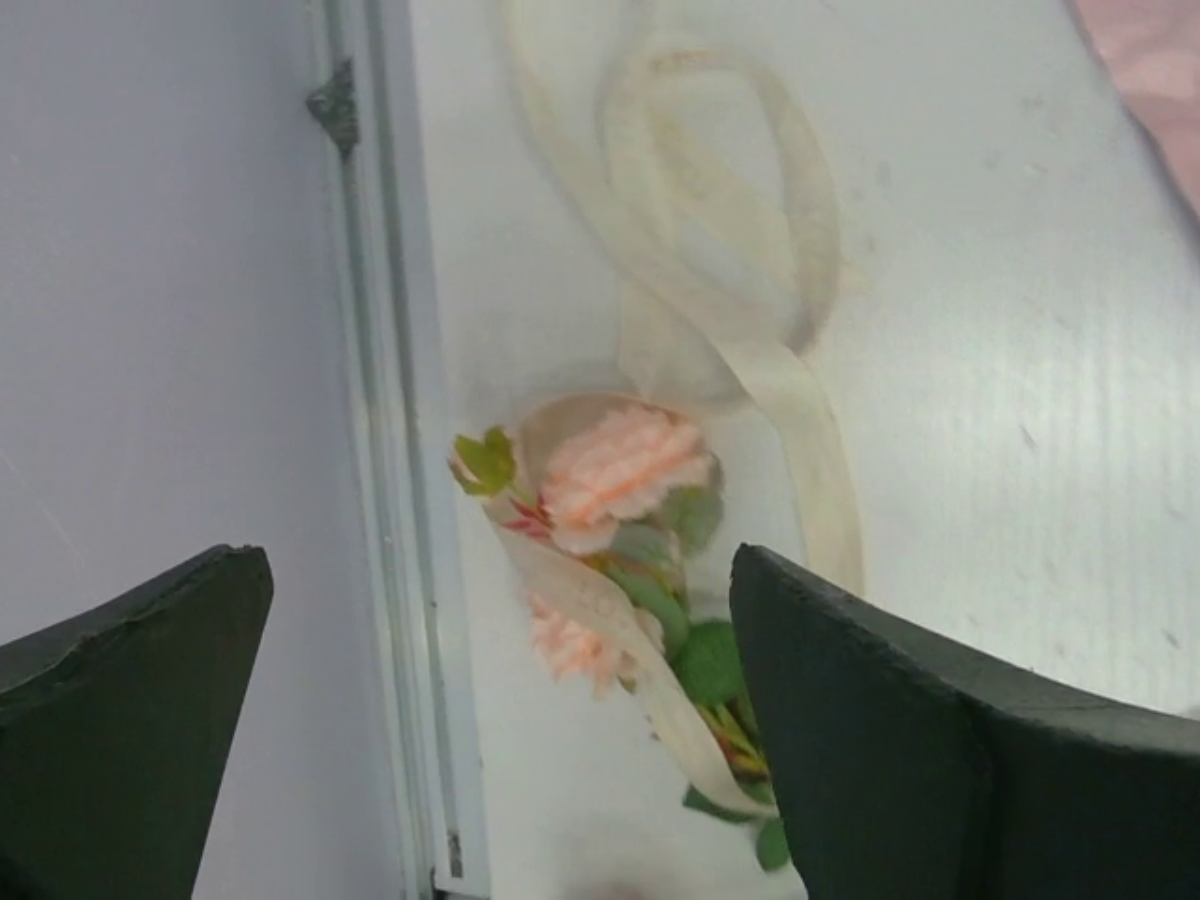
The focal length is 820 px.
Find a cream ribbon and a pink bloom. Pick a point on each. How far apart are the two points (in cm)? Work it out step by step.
Cream ribbon: at (668, 179), depth ≈ 34.9 cm
Pink bloom: at (614, 469), depth ≈ 32.4 cm
Offset in the image plane ≈ 13.1 cm
Depth offset = 34.9 - 32.4 = 2.5 cm
Distance = √(offset in the image plane² + depth offset²) = √(13.1² + 2.5²) = 13.3 cm
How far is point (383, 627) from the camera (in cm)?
50.1
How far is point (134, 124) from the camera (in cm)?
33.5
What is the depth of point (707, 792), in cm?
37.5
